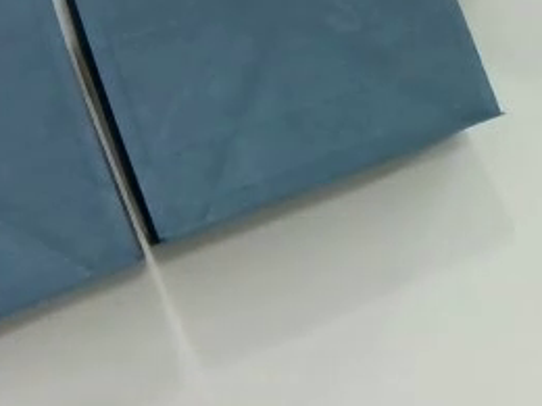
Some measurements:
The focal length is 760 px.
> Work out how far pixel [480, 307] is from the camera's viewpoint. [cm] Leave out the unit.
45.8
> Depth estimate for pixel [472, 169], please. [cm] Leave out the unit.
48.8
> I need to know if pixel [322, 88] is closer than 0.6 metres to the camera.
yes
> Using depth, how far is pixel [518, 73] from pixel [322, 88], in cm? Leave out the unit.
18.1
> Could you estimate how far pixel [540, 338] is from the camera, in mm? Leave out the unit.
454
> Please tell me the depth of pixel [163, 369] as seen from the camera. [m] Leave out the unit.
0.430
